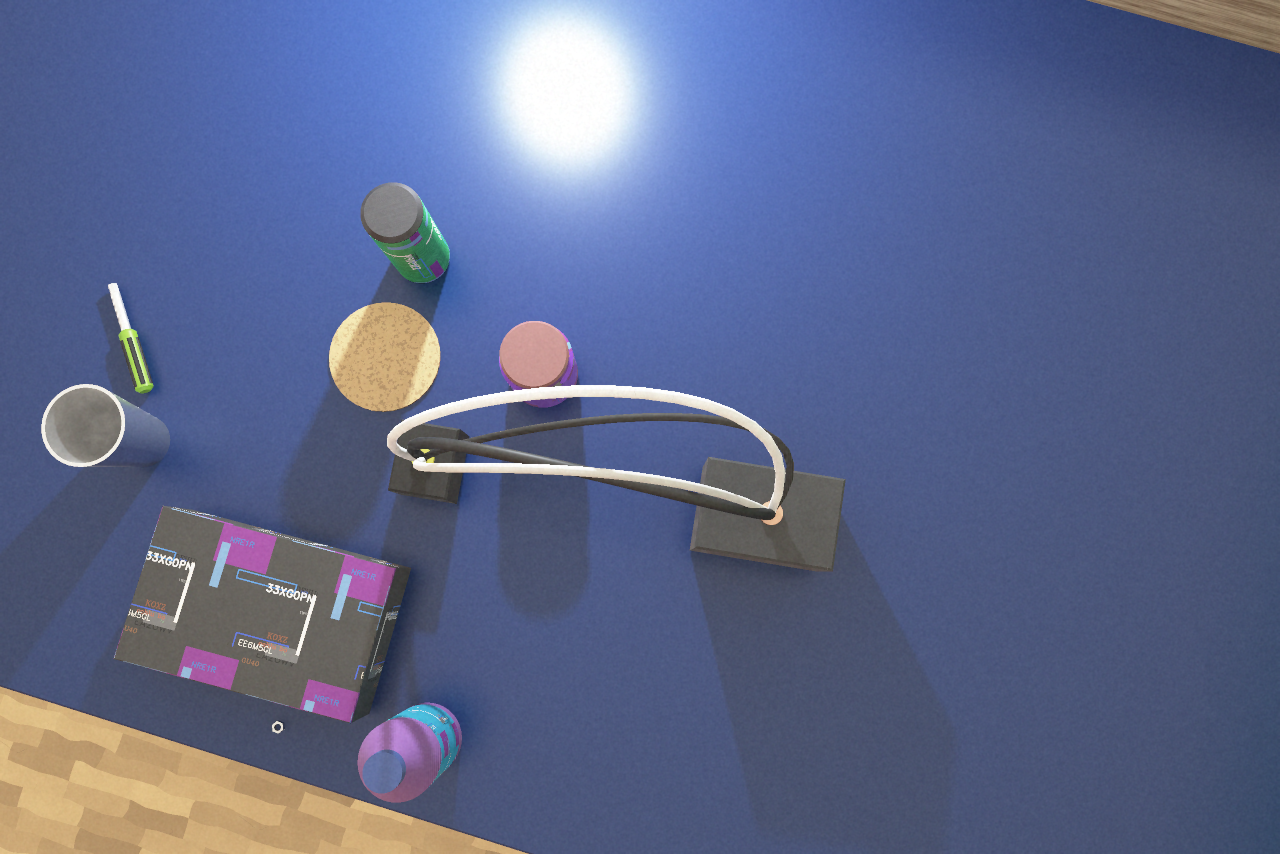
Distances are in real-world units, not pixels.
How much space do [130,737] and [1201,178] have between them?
1608 millimetres

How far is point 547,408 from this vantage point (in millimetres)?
1006

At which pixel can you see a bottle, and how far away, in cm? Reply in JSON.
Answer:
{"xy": [409, 752], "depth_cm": 82.8}

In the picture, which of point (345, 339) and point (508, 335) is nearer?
point (508, 335)

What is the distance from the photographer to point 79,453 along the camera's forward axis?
36.46 inches

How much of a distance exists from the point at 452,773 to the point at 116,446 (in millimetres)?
405

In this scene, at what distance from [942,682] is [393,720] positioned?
48.6 cm

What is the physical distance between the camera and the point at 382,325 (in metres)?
1.013

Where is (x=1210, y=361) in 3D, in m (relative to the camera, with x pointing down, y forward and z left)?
(-0.062, 1.010, -0.540)

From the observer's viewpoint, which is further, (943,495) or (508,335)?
(943,495)

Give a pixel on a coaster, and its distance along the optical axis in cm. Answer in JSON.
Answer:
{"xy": [384, 357], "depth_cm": 100.9}

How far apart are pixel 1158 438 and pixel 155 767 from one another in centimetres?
145.5

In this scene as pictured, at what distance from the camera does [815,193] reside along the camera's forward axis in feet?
3.390

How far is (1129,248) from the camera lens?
3.363ft

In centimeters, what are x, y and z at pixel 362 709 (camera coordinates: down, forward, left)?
(24.8, 93.6, 24.3)

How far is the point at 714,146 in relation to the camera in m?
1.040

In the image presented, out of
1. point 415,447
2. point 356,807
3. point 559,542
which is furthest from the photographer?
point 356,807

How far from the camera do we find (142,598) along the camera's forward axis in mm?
919

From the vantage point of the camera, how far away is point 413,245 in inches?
35.99
